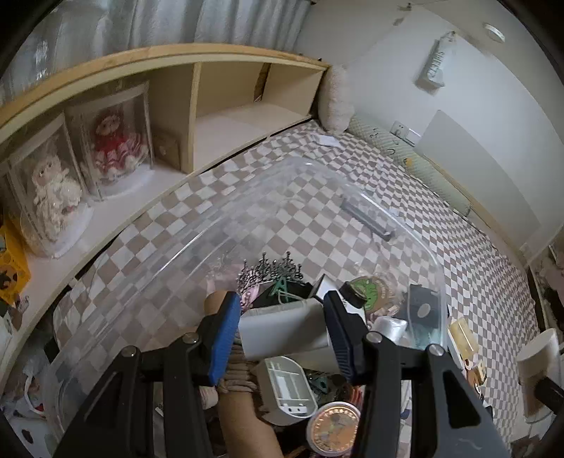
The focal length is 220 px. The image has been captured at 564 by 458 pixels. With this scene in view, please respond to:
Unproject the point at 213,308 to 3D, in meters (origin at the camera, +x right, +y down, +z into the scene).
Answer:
(-0.071, 0.072, 0.216)

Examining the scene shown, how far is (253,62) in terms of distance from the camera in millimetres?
663

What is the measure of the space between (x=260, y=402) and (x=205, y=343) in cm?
10.8

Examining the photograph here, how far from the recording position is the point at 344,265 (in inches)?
16.95

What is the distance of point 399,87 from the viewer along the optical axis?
797 mm

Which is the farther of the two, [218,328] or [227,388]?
[227,388]

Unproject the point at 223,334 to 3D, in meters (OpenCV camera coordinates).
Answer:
(-0.024, 0.040, 0.085)

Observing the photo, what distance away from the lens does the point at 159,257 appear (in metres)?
0.12

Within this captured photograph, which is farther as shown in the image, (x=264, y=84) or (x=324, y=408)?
(x=264, y=84)

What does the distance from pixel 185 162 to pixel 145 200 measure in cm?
11.7

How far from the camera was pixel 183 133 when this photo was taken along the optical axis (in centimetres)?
35.2

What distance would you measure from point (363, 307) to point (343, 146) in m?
0.75

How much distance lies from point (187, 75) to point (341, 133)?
0.83 meters

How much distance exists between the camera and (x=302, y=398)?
14.1 cm

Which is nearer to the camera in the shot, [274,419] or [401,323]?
[274,419]

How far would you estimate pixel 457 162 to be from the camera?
0.87 m

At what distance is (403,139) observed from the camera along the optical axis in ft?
3.21

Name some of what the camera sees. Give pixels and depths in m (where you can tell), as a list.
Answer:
- clear plastic container [197, 226]
- checkered bedspread [441, 240]: 0.665 m
- dark spiky hair ornament [270, 270]
- gold round tin [333, 432]
